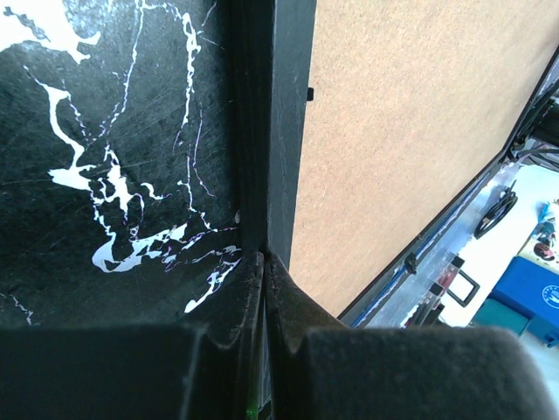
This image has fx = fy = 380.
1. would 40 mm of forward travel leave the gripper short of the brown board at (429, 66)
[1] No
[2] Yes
2
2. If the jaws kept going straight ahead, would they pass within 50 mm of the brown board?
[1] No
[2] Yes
1
